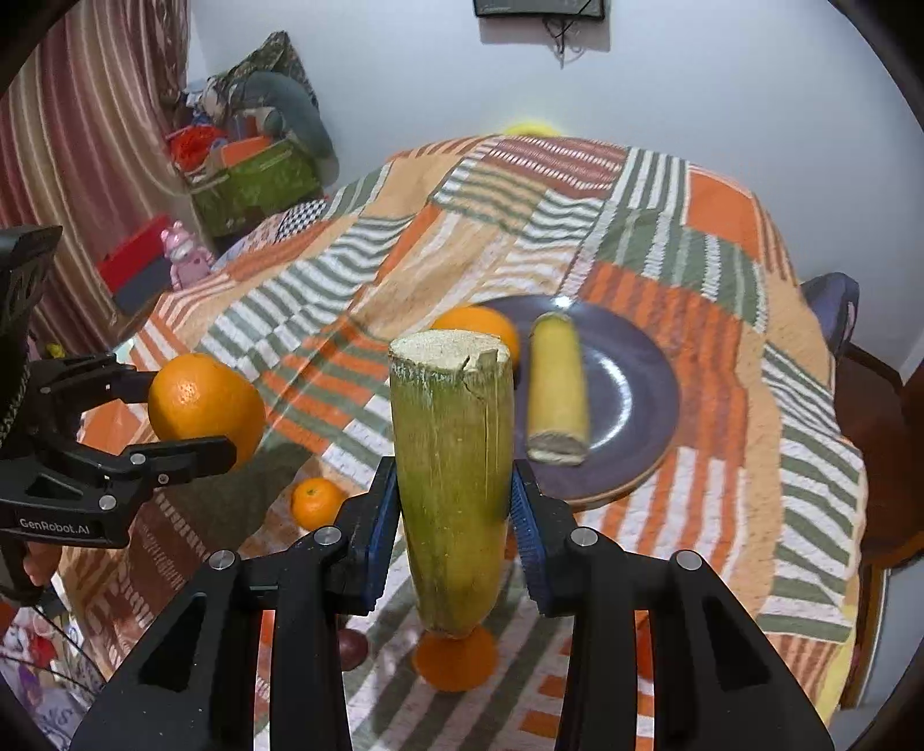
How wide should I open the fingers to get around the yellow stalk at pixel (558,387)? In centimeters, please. I'd say 3.6 cm.
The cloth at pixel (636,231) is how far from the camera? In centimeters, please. 32.9 cm or so.
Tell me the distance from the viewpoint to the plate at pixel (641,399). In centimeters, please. I'd estimate 21.4 cm.
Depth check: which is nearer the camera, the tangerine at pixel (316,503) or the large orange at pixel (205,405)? It looks like the large orange is nearer.
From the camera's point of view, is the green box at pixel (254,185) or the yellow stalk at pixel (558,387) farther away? The green box sits farther back.
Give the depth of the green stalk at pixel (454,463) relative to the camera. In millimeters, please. 90 mm from the camera.
